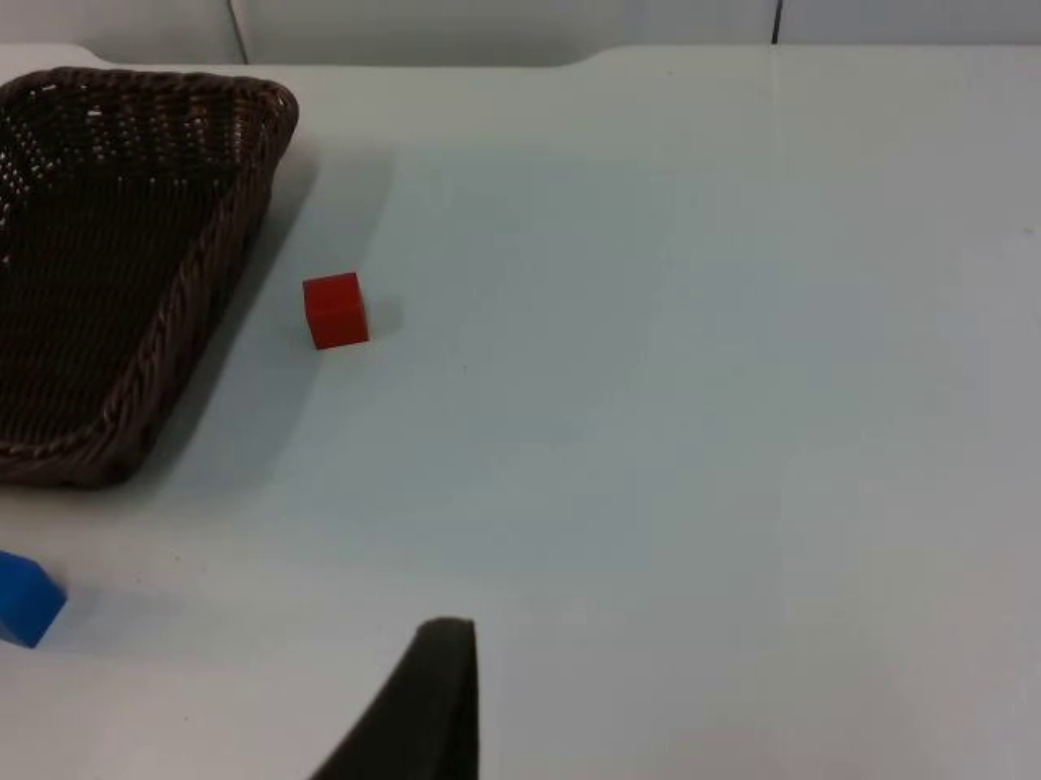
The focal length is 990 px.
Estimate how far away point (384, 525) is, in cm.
47.7
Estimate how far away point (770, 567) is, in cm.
44.8
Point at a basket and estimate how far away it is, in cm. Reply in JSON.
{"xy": [135, 174], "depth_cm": 65.7}
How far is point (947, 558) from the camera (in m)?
0.447
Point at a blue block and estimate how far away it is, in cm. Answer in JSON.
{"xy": [30, 597], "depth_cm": 43.4}
